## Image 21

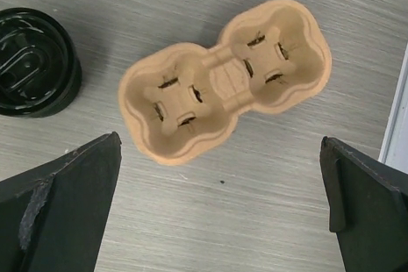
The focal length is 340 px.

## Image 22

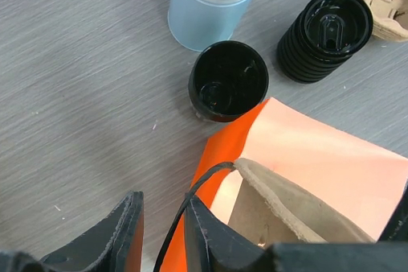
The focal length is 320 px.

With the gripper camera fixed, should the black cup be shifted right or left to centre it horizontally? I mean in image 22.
Left
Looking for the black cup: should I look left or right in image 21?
Left
